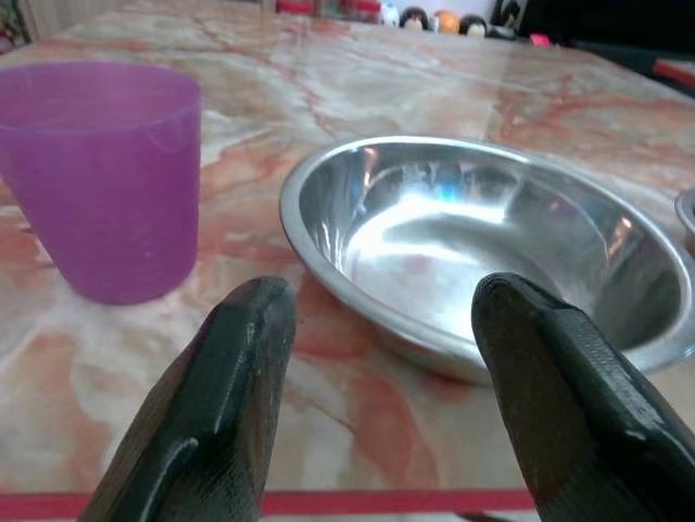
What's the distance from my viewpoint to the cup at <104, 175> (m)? 0.14 m.
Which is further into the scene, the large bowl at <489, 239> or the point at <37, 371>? The large bowl at <489, 239>.
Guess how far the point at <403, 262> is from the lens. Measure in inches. 9 in.
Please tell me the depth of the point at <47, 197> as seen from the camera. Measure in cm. 14 cm.
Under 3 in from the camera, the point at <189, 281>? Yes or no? No.
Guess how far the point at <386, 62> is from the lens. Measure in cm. 58 cm.
